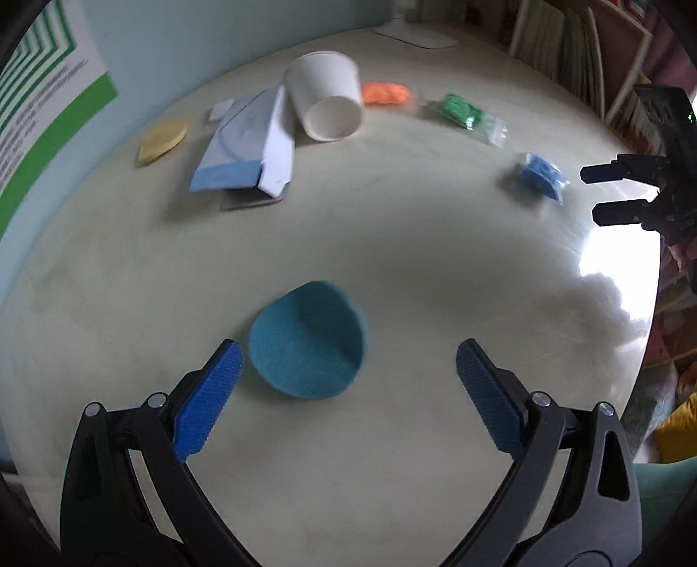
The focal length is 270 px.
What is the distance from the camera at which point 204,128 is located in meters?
0.249

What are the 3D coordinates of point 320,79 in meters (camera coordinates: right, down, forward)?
(-0.025, -0.167, 0.186)

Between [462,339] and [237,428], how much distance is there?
0.480 ft

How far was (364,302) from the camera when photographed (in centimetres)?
16.0

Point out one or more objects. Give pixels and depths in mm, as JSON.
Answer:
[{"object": "white paper cup", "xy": [326, 100], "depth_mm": 183}, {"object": "blue-and-white carton", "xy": [248, 146], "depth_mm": 175}]

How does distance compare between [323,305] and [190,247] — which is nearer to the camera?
[323,305]

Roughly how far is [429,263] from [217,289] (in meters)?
0.142

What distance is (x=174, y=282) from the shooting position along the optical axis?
0.170m

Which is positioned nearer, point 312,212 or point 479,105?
point 312,212

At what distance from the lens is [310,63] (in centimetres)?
19.4

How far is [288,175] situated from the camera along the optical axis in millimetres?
202

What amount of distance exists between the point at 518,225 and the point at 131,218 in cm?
35.4

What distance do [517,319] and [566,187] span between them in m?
0.174

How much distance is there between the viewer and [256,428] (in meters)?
0.133

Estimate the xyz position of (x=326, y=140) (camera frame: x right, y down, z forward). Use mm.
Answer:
(-21, -121, 220)

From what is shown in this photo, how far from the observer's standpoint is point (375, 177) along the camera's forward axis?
0.200 m

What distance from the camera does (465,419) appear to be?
0.128 meters

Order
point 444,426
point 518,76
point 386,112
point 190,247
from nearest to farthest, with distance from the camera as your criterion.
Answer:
point 444,426
point 190,247
point 386,112
point 518,76
